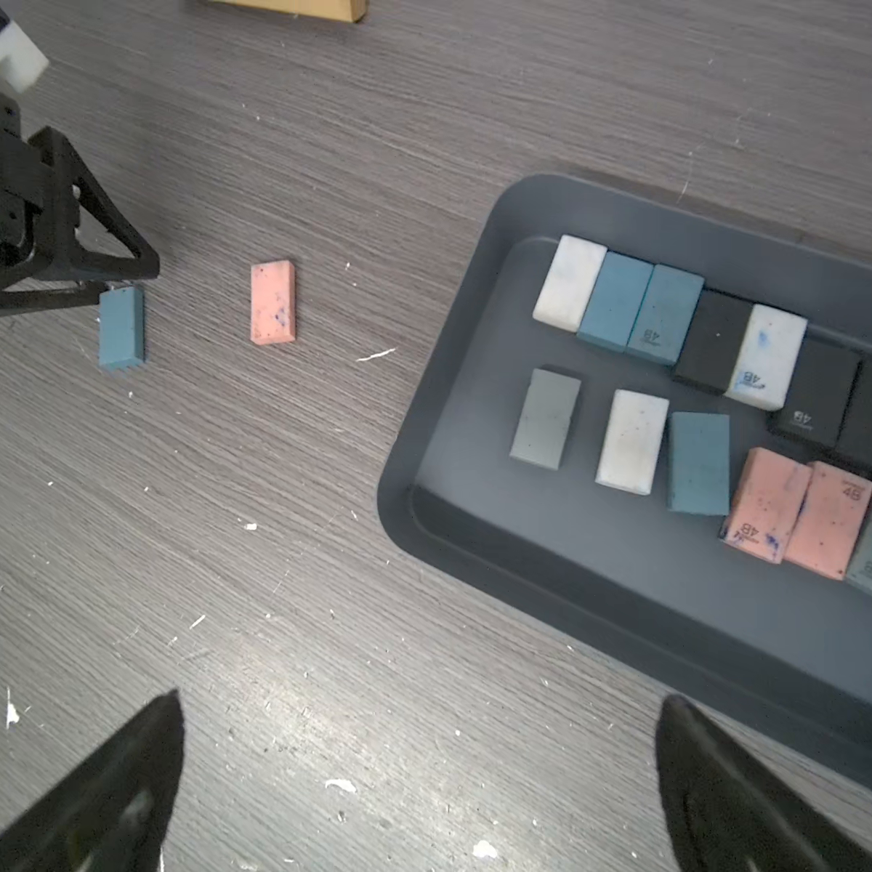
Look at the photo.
So how long's the white eraser @ x=638, y=410?
1: 2 centimeters
2: 3 centimeters
3: 5 centimeters
-> 3
How much is the distance from the small light-blue rectangular rubber eraser @ x=623, y=277 to the white eraser @ x=638, y=410?
1: 2 centimeters
2: 4 centimeters
3: 6 centimeters
-> 3
Does the white eraser @ x=638, y=410 measure less than 5 centimeters from side to side?
1: No
2: Yes
-> 2
How long is the pink eraser @ x=837, y=495 physically?
1: 8 centimeters
2: 4 centimeters
-> 2
